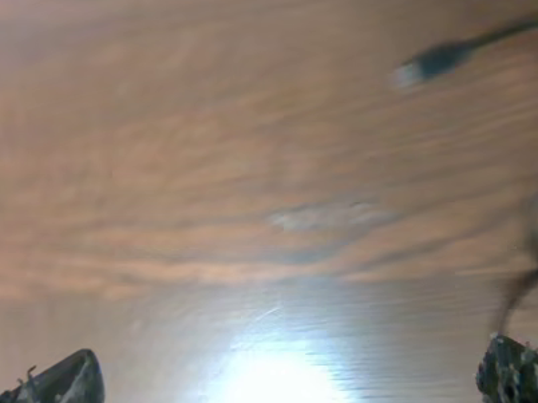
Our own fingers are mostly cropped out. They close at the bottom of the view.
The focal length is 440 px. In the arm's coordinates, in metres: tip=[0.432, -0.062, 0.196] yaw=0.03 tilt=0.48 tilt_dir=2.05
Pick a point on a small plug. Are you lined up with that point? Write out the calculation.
Small plug: pixel (449, 54)
Going straight down, the gripper lands at: (348, 278)
Offset right in the image ≈ 0.063 m
Offset up in the image ≈ 0.146 m
Image right, in the arm's axes = (cos(yaw), sin(yaw)) = (cos(0.03), sin(0.03)) = (1.000, 0.030)
Image up, in the arm's axes = (-sin(yaw), cos(yaw)) = (-0.030, 1.000)
Move = offset right * image right + offset up * image up = 0.063 * (1.000, 0.030) + 0.146 * (-0.030, 1.000) = (0.059, 0.148) m
New position = tip + move = (0.432, -0.062) + (0.059, 0.148) = (0.491, 0.086) m
Distance to move = sqrt(0.059^2 + 0.148^2) = 0.159 m
Lined up (within 0.02 m)? 0.159 >= 0.02, so no
